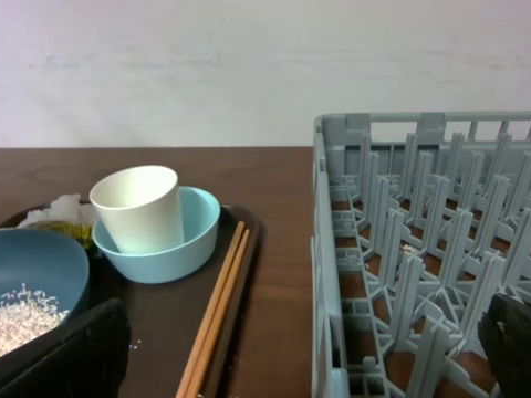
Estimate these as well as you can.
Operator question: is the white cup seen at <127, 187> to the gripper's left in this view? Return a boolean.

true

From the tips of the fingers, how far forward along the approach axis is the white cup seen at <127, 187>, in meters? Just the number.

0.242

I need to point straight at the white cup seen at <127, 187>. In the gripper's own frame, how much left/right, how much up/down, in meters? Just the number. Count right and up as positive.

-0.166, -0.062

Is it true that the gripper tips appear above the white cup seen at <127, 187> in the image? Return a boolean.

false

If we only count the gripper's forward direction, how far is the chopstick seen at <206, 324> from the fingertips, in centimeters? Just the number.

15.0

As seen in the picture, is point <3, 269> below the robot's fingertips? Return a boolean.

false

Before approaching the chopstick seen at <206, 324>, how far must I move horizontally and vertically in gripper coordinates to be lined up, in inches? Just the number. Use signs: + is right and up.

-3.0, -5.7

